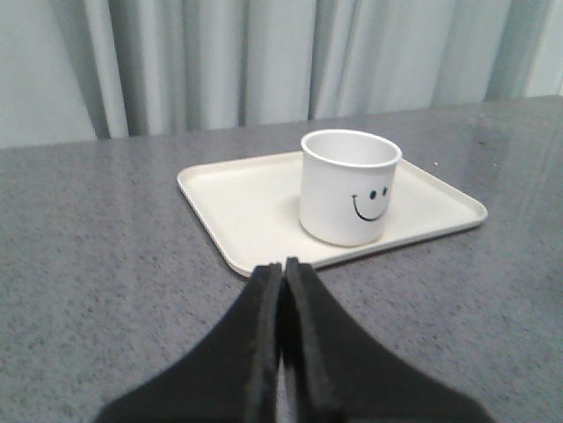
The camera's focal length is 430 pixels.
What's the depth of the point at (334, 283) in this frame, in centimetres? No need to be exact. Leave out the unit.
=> 36
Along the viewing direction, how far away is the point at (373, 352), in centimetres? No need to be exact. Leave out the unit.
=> 7
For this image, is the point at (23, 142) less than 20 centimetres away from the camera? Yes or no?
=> No
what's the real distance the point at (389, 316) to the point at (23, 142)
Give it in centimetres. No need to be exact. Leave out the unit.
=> 50
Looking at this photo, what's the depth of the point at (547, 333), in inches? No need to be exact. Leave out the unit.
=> 13
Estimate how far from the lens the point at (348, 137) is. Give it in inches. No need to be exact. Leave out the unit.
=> 17
